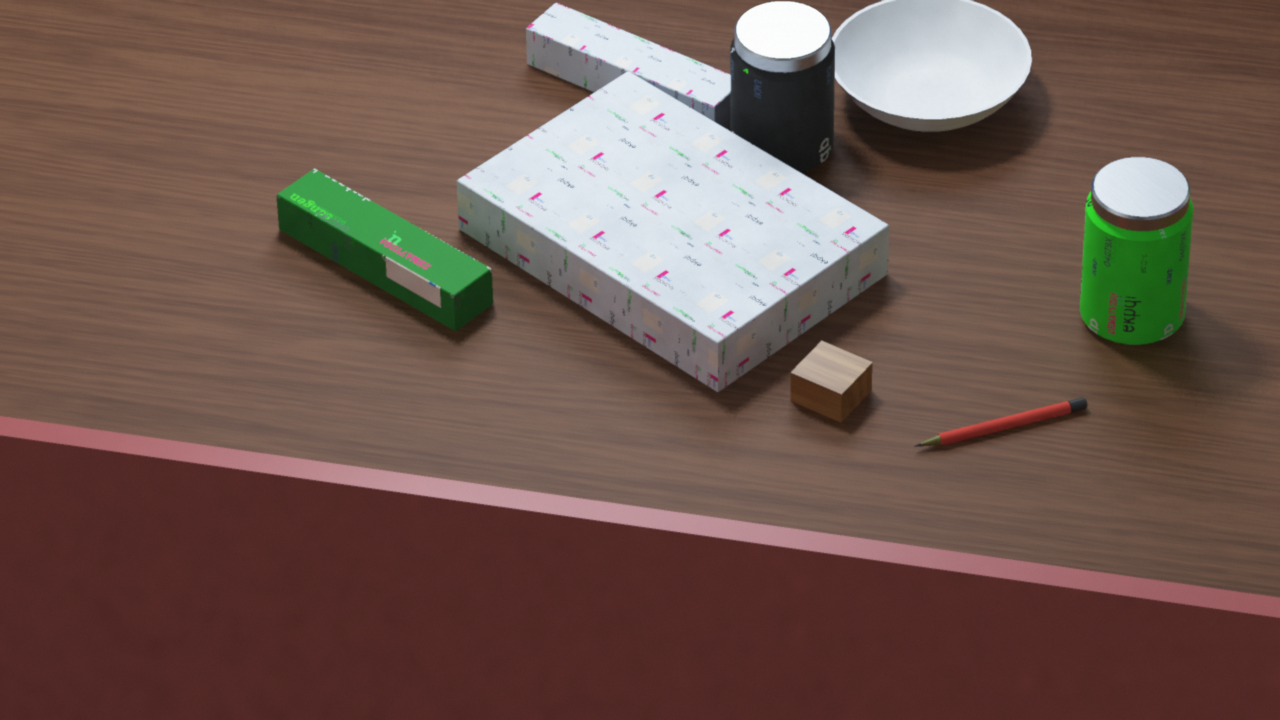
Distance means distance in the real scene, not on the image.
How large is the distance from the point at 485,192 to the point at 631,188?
0.115m

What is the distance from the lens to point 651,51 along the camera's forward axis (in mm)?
4033

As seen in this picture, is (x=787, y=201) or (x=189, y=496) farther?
(x=787, y=201)

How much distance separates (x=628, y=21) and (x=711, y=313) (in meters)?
0.443

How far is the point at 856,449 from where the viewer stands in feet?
12.210

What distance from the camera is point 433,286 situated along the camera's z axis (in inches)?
150.30

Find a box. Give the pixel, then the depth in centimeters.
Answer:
(385,249), 384.8 centimeters

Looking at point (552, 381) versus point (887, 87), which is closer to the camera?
point (552, 381)

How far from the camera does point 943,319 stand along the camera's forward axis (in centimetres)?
383.3

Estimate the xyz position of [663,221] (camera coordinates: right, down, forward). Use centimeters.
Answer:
(1.8, -10.8, 384.8)

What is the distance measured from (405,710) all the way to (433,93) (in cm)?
61.4

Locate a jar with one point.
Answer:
[784, 83]

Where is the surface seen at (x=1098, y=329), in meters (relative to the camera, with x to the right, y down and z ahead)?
(0.354, -0.024, 3.805)

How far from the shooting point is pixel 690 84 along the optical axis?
3.999 m

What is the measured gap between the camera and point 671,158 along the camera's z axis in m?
3.907

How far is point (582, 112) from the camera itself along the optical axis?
3952mm

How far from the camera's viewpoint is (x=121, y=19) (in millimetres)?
4138

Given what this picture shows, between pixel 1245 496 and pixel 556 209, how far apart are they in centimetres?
59.1
